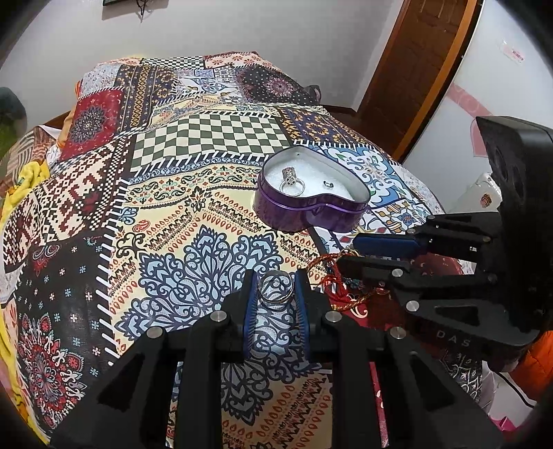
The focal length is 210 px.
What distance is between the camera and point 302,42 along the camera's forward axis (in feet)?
3.936

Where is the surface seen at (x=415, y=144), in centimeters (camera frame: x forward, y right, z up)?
(101.8, 83.1, 46.9)

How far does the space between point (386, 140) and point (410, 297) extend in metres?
2.036

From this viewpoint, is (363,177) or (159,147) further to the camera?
(363,177)

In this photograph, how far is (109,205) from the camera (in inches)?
6.23

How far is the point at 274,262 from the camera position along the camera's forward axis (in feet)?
0.498

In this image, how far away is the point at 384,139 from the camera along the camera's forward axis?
1725 mm

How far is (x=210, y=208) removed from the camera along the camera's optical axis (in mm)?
173

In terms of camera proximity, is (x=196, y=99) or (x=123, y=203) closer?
(x=123, y=203)

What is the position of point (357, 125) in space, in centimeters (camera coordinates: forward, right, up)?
(190.9, 81.7, 99.0)

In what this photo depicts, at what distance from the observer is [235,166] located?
213 millimetres

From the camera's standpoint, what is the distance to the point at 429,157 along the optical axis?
943 mm

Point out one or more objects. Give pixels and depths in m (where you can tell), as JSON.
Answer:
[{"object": "large stone ring", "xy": [289, 180]}, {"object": "small silver ring", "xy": [327, 184]}, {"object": "purple heart-shaped tin", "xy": [303, 215], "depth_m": 0.166}, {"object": "patchwork bedspread", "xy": [208, 145], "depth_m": 0.228}, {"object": "red cord", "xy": [332, 276]}, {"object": "wooden door", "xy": [415, 69], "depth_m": 1.167}]

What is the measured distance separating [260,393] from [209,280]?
0.085 meters

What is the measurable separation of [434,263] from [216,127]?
299 mm

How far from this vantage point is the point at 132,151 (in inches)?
8.13

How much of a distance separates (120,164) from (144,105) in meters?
0.350

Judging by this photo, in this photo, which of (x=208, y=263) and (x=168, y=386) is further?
(x=208, y=263)
